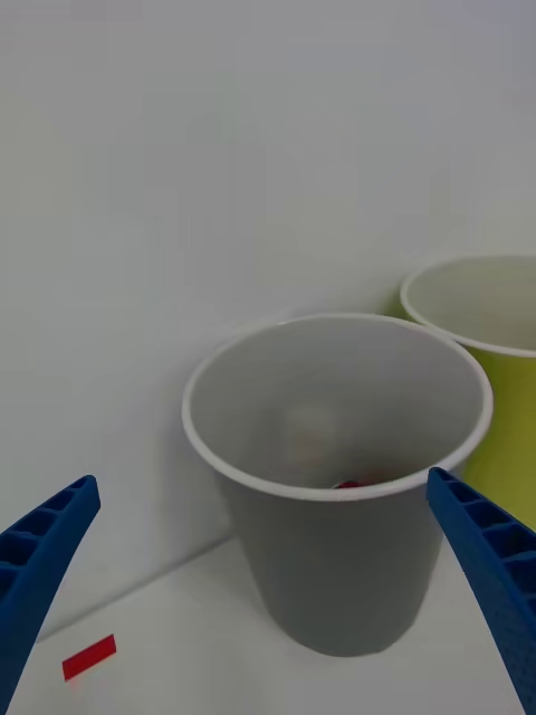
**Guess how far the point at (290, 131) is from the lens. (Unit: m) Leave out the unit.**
0.334

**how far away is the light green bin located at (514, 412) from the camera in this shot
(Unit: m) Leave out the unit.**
0.346

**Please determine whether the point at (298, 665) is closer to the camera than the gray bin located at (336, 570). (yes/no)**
no

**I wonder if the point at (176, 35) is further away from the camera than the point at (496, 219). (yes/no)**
no

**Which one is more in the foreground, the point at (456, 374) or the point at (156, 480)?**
point at (456, 374)

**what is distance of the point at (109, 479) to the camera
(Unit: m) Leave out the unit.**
0.376

